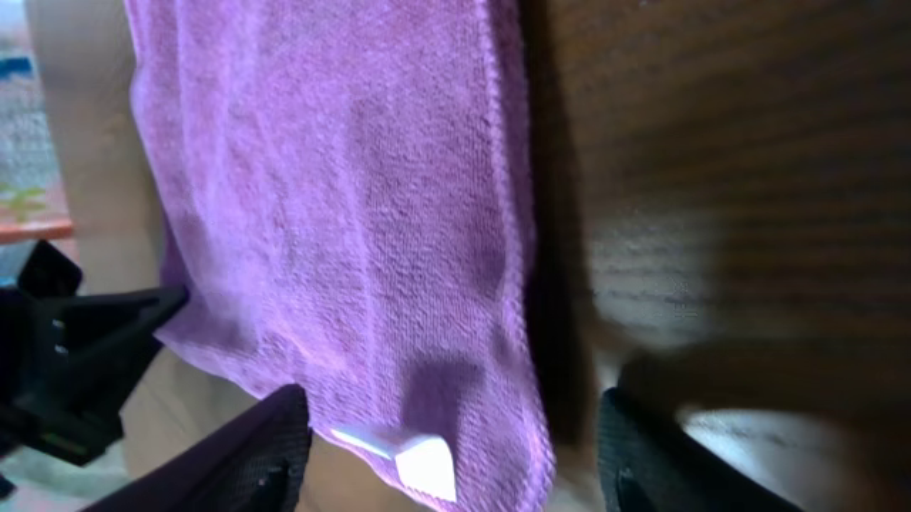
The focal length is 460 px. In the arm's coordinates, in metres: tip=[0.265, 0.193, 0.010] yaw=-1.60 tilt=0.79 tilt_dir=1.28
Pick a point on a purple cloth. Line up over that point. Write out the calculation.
Purple cloth: at (330, 111)
Where the gripper would land: (501, 392)
Error right in the picture ~ -0.071 m
Error up in the picture ~ 0.064 m
Picture right, in the arm's axes = (cos(yaw), sin(yaw)) = (cos(-1.60), sin(-1.60)) = (-0.029, -1.000)
Picture up, in the arm's axes = (-sin(yaw), cos(yaw)) = (1.000, -0.029)
Move = error right * picture right + error up * picture up = -0.071 * (-0.029, -1.000) + 0.064 * (1.000, -0.029) = (0.066, 0.069) m
Target = tip + move = (0.265, 0.193) + (0.066, 0.069) = (0.331, 0.262) m
Distance to move = sqrt(0.066**2 + 0.069**2) = 0.095 m
Lined up to begin with (within 0.02 m)? 0.095 >= 0.02, so no
